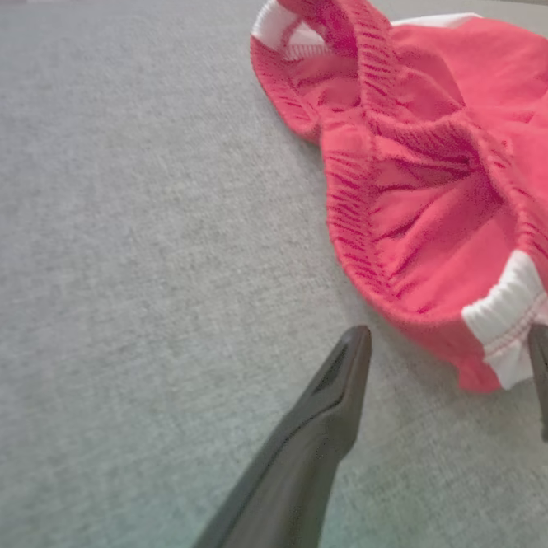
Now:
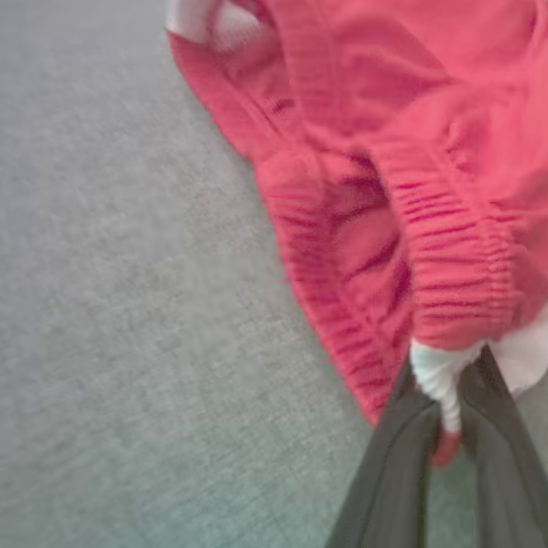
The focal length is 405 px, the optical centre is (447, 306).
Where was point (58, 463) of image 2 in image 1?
[119, 361]
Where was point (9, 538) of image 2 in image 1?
[68, 414]
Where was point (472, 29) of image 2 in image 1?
[503, 68]
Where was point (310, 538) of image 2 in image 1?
hidden
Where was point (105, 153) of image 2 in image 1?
[185, 134]
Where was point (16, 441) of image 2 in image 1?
[86, 340]
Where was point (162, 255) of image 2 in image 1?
[224, 216]
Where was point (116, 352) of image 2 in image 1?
[177, 284]
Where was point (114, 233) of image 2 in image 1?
[186, 195]
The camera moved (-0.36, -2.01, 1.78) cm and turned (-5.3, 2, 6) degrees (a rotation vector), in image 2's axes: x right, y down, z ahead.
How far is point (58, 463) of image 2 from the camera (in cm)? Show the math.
Match in image 1: (119, 361)
Lens distortion: too large to triangulate
Depth ~ 8.4 cm
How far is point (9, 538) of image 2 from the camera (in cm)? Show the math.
Match in image 1: (68, 414)
Lens distortion: too large to triangulate
Depth ~ 7.7 cm
